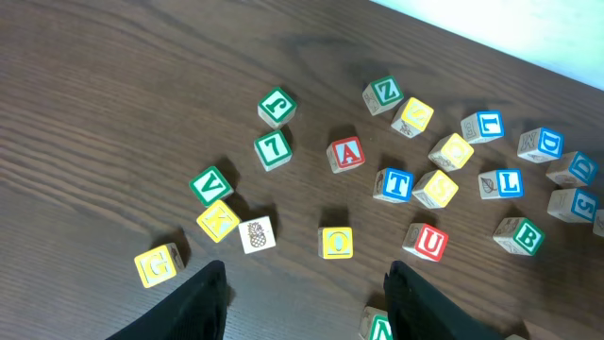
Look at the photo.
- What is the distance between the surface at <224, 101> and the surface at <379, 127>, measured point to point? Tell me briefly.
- Looks like 18.1 cm.
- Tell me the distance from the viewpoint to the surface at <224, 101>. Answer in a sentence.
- It's 34.3 cm away.
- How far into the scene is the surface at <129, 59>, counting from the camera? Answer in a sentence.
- The surface at <129, 59> sits about 33.9 cm away.
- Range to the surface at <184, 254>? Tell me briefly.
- Somewhere near 31.1 cm.
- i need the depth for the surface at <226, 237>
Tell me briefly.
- About 31.9 cm.
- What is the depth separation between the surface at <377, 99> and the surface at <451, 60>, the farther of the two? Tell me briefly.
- by 5.4 cm
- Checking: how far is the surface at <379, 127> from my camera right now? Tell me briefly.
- 36.0 cm from the camera.
